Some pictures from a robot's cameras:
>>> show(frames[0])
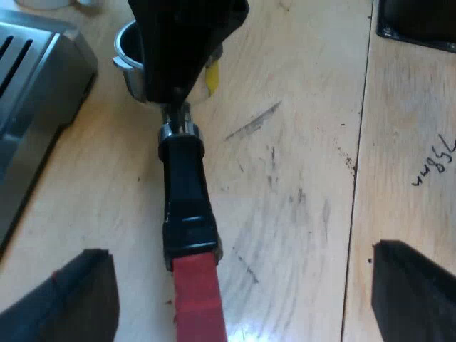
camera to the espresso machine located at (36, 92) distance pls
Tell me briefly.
Maybe 32 cm.
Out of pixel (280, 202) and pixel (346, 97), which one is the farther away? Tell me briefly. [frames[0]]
The more distant is pixel (346, 97).
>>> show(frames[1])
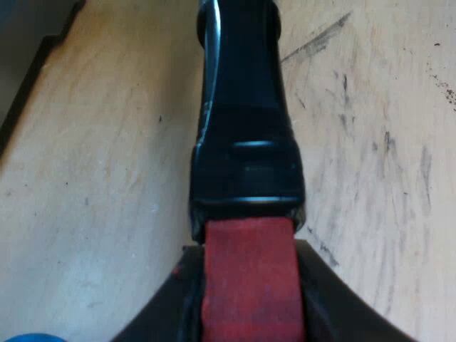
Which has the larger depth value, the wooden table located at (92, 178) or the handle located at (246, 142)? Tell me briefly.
The wooden table, I'd say.
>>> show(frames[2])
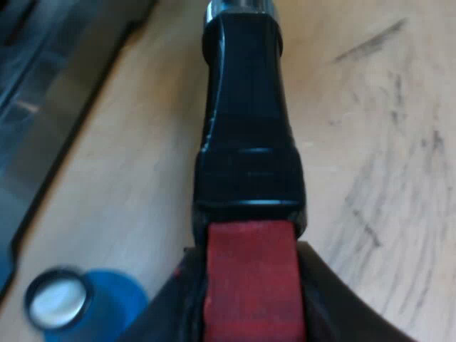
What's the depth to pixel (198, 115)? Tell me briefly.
Roughly 27 cm.
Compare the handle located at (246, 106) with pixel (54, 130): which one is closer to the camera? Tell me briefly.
The handle located at (246, 106) is nearer the lens.
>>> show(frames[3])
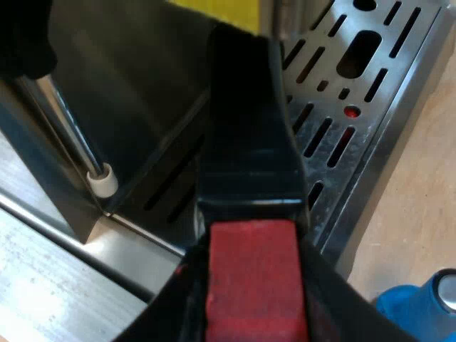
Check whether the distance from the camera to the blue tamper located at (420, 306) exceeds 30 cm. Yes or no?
No.
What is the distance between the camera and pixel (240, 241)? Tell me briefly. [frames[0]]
It's roughly 33 cm from the lens.
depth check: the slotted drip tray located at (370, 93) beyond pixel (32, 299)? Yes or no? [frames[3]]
Yes.
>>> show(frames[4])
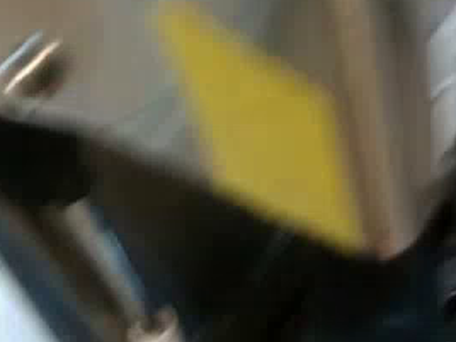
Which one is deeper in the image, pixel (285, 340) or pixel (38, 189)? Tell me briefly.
Pixel (285, 340) is more distant.
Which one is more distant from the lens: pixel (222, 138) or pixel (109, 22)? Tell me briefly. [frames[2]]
My answer is pixel (109, 22).
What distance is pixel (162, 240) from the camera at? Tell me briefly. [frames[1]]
Around 22 cm.
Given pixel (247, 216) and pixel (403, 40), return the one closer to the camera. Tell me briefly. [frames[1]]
Pixel (247, 216) is closest.
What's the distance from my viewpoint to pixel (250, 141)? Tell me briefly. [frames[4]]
Close to 15 cm.
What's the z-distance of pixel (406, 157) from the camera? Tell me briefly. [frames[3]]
33 cm, roughly.
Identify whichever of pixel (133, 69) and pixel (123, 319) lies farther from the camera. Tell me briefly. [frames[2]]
Looks like pixel (133, 69).
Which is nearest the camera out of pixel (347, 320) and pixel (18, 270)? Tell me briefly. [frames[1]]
Pixel (347, 320) is closer.
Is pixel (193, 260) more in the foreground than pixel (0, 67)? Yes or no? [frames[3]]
Yes.
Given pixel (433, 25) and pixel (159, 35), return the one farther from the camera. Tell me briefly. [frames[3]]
It's pixel (433, 25).
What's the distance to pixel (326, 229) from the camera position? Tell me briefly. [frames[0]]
The camera is 34 cm from pixel (326, 229).
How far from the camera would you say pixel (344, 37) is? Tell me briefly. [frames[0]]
45 cm from the camera.
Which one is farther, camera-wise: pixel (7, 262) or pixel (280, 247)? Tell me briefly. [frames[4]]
Pixel (280, 247) is deeper.
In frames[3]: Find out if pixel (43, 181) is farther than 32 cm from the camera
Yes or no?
No.
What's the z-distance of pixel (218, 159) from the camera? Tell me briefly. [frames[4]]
16 cm from the camera.
